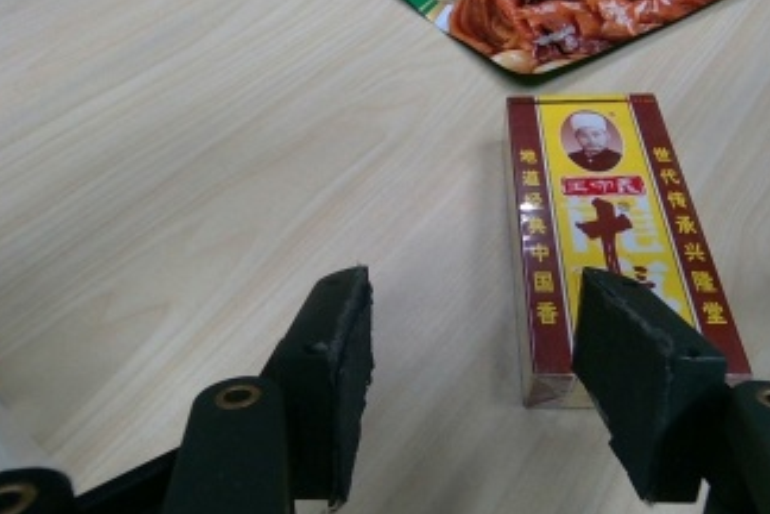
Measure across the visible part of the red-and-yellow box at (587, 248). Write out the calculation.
Actual size: about 5.8 cm
Opposite edges: (516, 254), (703, 241)
Size in pixels = sqrt((703 - 516)^2 + (254 - 241)^2) = 187 px
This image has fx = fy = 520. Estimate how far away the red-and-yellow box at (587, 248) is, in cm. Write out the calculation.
Depth = focal length * actual size / size in pixels = 520 * 5.8 / 187 = 16.1 cm
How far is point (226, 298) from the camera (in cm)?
18.5
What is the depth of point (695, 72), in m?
0.245
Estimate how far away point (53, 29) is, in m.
0.291
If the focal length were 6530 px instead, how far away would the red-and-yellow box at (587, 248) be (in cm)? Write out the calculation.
Depth = focal length * actual size / size in pixels = 6530 * 5.8 / 187 = 202.5 cm
